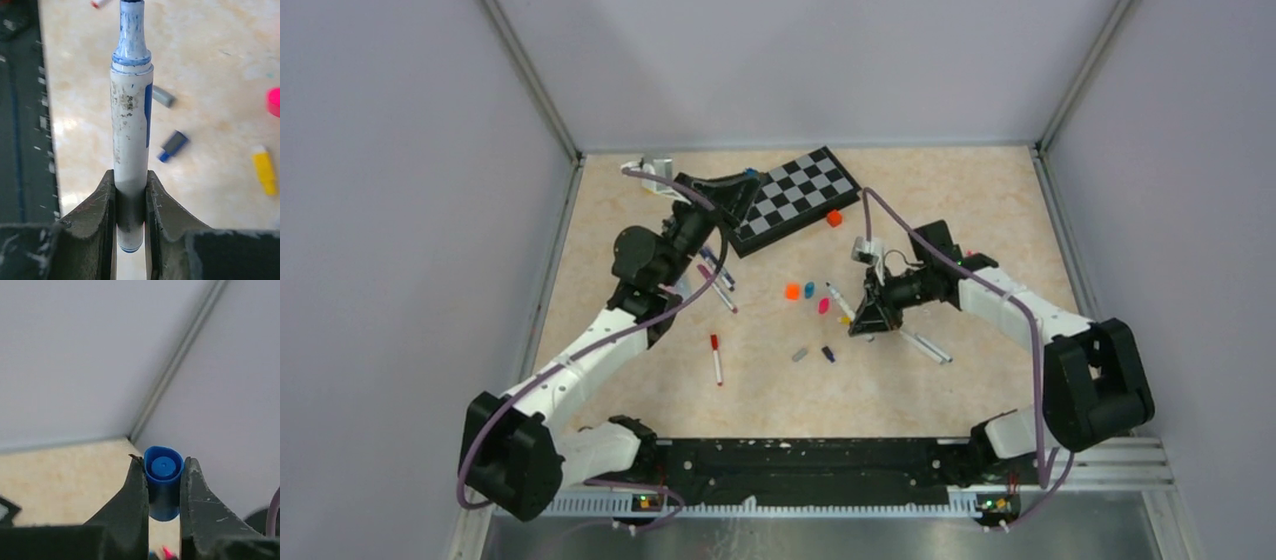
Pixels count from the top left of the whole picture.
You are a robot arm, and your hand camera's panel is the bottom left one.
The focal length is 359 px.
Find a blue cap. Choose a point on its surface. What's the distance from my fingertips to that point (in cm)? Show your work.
Where the fingertips would meet: at (169, 465), depth ≈ 14.9 cm
Blue cap: at (163, 485), depth ≈ 12.8 cm
Forward = object depth − fingertip depth = 12.8 − 14.9 = -2.1 cm
Right of the fingertips ≈ -0.2 cm
Down from the fingertips ≈ 0.4 cm
Total distance = √(forward² + right² + down²) = √((-2.1)² + (-0.2)² + 0.4²) = 2.1 cm
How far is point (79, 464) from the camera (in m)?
0.780
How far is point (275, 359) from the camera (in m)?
0.800
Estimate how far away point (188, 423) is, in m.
0.936
